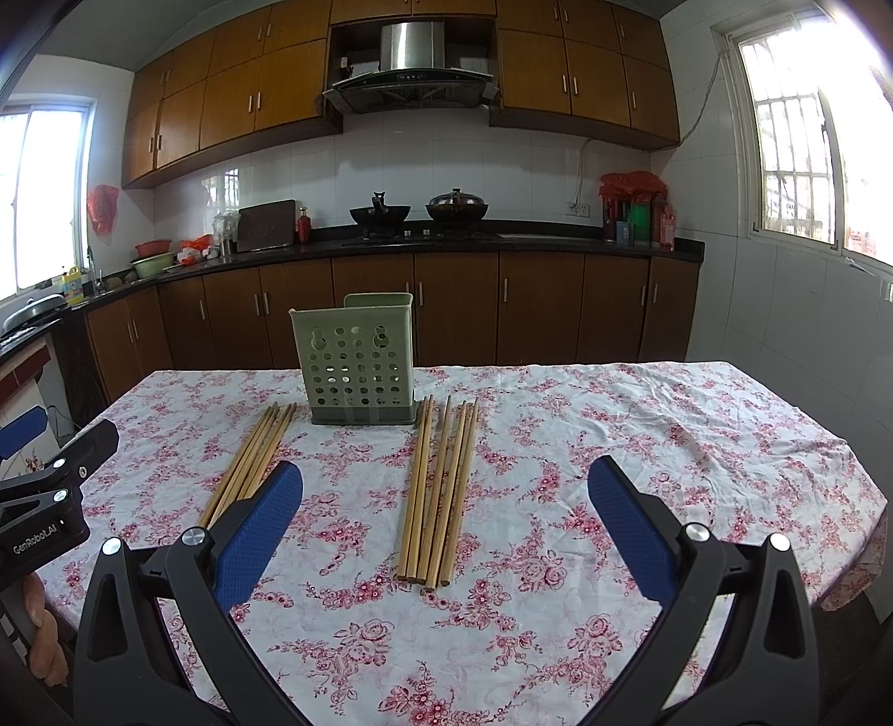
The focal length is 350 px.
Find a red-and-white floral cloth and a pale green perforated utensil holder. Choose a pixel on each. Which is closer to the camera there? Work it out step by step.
Red-and-white floral cloth: at (541, 616), depth ~ 17.5 cm
Pale green perforated utensil holder: at (355, 351), depth ~ 36.0 cm
Depths: 17.5 < 36.0
Answer: red-and-white floral cloth
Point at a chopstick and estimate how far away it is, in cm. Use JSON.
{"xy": [447, 412], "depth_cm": 41.3}
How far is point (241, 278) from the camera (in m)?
1.446
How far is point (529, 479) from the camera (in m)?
0.306
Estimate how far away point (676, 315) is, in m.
1.570
